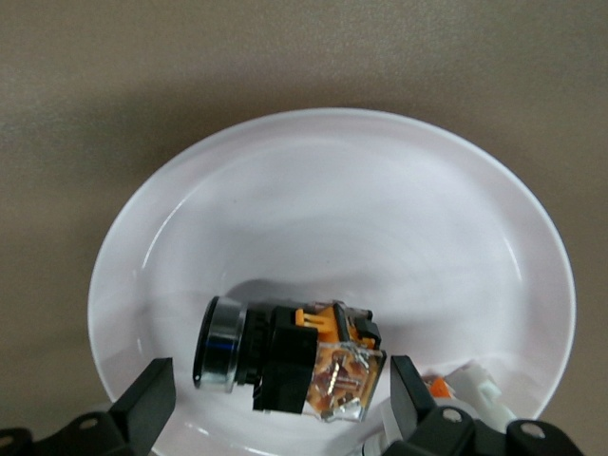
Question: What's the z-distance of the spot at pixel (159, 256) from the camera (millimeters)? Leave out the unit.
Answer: 143

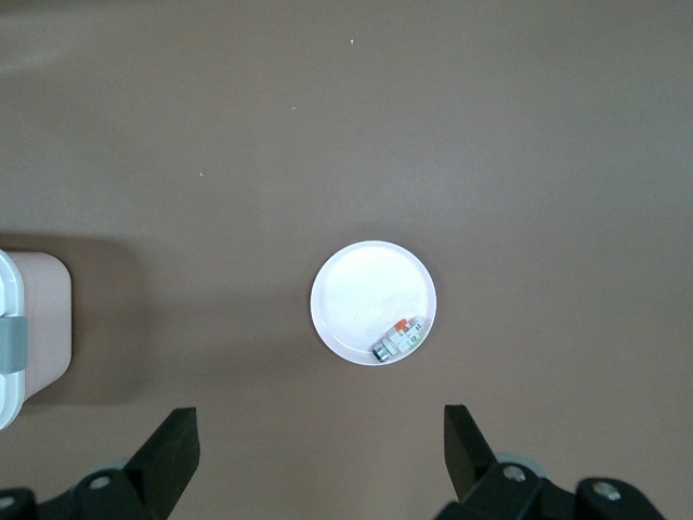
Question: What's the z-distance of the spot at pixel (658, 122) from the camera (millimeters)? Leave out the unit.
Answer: 610

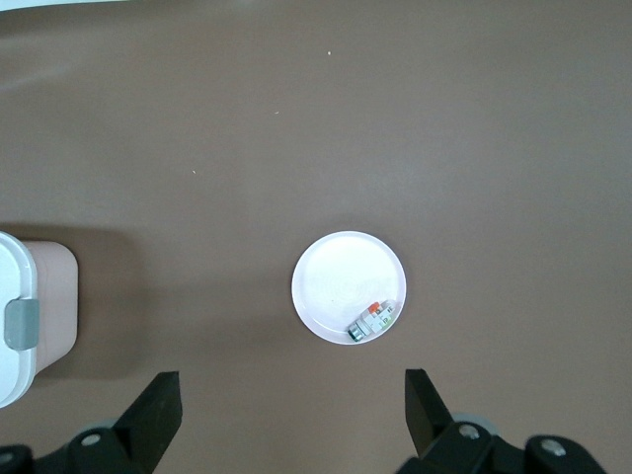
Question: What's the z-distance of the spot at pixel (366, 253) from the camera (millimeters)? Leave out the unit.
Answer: 626

